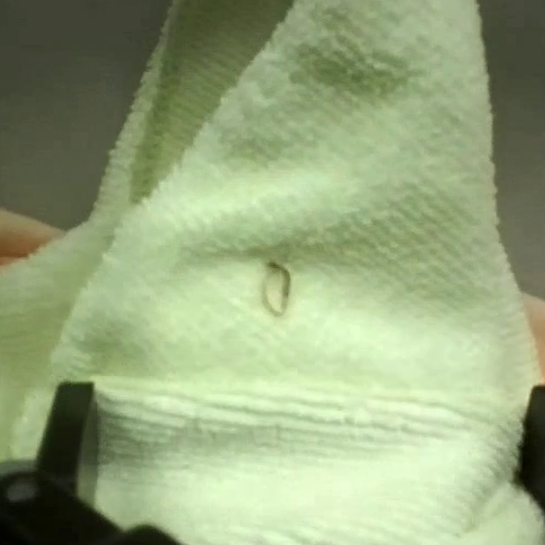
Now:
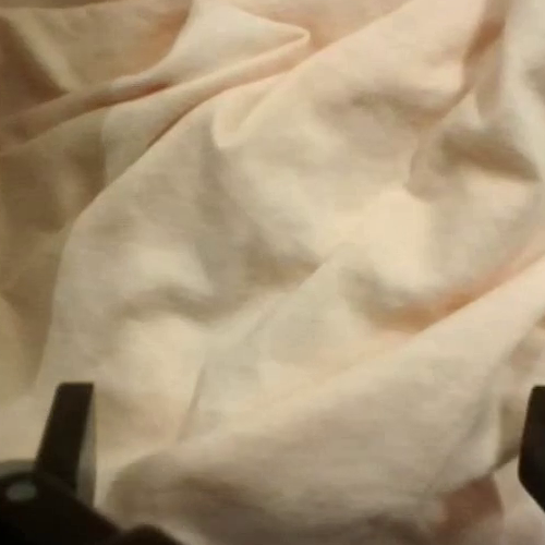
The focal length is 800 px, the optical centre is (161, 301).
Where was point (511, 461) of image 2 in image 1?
moved
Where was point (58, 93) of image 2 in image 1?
hidden
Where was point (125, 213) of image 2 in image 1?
out of view
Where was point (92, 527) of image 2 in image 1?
on the gripper
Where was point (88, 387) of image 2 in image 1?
on the gripper
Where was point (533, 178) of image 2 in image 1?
out of view
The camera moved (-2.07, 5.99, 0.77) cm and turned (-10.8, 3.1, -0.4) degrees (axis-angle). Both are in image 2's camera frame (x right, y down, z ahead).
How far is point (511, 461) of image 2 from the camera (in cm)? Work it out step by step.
In image 1: it moved, so can't triangulate
Depth by eye ≈ 16.6 cm
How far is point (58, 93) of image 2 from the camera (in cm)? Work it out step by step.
In image 1: hidden, so can't triangulate
Depth by eye ≈ 18.8 cm
